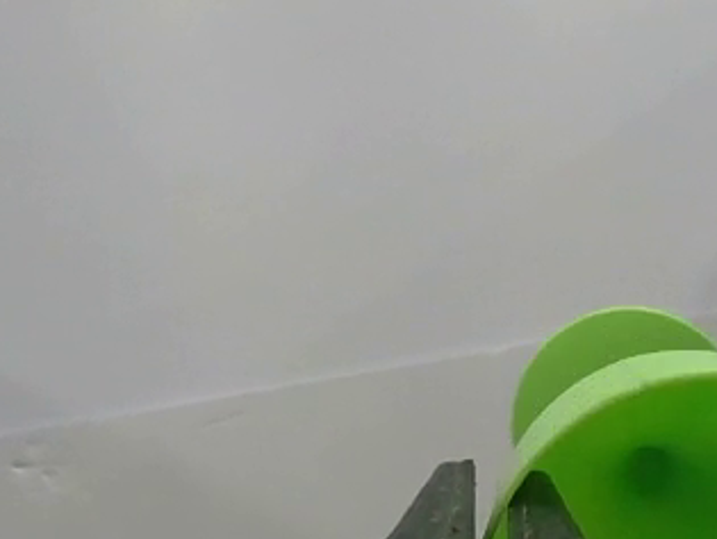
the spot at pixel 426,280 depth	66.9 cm
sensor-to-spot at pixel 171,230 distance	65.5 cm
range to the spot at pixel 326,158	68.5 cm
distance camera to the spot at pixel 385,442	63.2 cm
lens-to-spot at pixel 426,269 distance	67.1 cm
